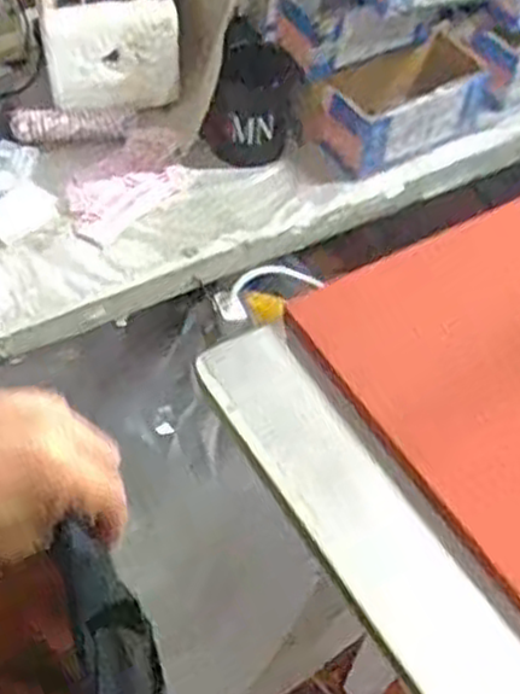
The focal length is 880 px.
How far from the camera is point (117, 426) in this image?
90.2 centimetres

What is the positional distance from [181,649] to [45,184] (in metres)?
0.51

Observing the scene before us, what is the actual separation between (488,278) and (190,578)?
0.42 meters

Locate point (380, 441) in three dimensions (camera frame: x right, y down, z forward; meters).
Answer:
(0.090, 0.072, 0.673)

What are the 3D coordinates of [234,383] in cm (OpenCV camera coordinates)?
(-1.9, 2.7, 63.2)

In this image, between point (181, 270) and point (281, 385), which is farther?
point (181, 270)

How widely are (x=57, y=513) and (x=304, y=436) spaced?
0.787 ft

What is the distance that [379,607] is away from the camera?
0.58 meters

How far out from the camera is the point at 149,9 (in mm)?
953

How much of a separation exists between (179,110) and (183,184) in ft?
0.35

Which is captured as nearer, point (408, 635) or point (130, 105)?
point (408, 635)

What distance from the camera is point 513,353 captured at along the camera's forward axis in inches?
26.79

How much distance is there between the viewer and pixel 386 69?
1.01 meters

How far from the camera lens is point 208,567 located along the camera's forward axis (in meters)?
0.89

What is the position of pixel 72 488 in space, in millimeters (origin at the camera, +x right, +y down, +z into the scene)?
(-90, 68, 413)

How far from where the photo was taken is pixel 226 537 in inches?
35.12

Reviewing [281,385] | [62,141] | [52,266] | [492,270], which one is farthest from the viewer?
[62,141]

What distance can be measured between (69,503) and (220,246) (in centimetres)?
51.0

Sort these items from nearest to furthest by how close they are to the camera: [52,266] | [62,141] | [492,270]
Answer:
1. [492,270]
2. [52,266]
3. [62,141]

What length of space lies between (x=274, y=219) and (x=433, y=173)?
0.20 meters

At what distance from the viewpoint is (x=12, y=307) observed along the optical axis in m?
0.81

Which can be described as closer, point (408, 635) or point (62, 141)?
point (408, 635)

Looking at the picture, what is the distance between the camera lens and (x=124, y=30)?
95.5 centimetres
